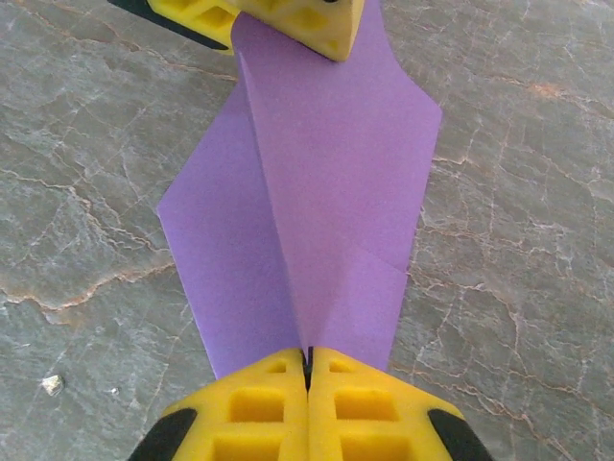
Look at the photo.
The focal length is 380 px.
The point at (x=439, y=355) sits 12.6 cm from the camera.
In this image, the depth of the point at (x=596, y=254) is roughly 15.2 cm.
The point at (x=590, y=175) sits 17.1 cm from the camera.
